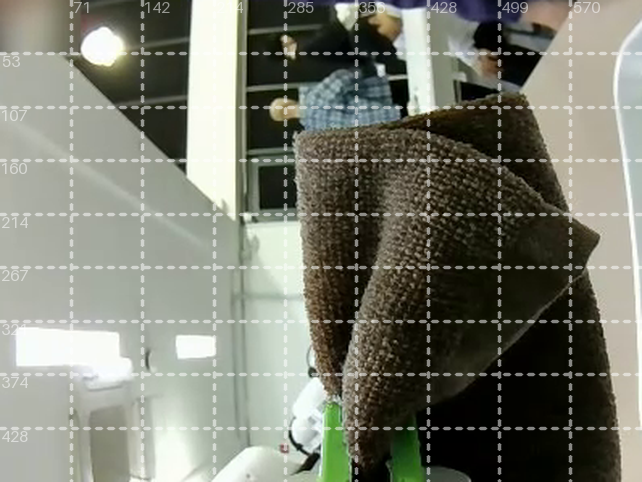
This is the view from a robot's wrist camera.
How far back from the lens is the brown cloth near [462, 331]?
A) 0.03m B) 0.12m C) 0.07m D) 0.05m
B)
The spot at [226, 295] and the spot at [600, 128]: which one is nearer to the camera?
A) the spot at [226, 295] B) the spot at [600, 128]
B)
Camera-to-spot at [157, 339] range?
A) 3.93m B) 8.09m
A)
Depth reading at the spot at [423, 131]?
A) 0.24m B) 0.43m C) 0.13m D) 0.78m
C)
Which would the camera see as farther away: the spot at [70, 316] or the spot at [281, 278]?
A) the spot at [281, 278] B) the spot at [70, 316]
A)
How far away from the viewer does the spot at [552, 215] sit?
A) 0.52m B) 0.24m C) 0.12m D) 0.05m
C)
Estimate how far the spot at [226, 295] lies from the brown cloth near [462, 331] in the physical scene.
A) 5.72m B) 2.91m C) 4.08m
A)
